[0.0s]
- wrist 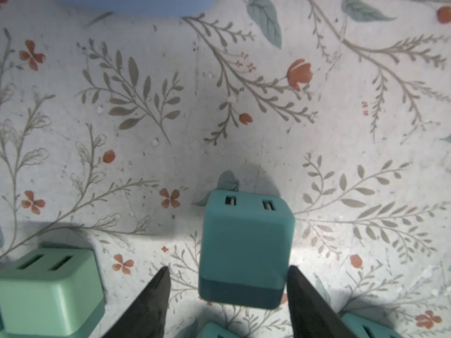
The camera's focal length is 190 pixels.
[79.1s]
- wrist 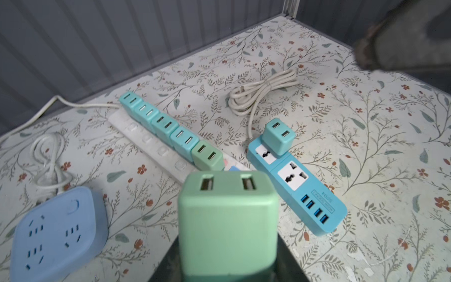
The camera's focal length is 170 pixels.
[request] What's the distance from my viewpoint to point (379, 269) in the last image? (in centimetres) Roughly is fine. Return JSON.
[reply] {"value_cm": 21}
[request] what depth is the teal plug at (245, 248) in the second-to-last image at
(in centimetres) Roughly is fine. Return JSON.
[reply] {"value_cm": 8}
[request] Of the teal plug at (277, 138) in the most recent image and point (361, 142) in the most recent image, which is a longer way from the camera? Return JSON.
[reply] {"value": "point (361, 142) in the most recent image"}
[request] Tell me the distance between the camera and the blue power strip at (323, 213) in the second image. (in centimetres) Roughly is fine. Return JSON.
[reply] {"value_cm": 22}
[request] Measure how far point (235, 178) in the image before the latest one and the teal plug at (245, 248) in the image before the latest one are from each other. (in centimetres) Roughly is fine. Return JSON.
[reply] {"value_cm": 3}
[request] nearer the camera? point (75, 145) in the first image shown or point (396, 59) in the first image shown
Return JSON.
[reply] {"value": "point (396, 59) in the first image shown"}
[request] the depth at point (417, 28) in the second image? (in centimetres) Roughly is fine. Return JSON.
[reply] {"value_cm": 7}
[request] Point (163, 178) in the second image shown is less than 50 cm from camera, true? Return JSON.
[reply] {"value": true}
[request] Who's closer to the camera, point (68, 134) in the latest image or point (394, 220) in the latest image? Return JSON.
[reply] {"value": "point (394, 220) in the latest image"}
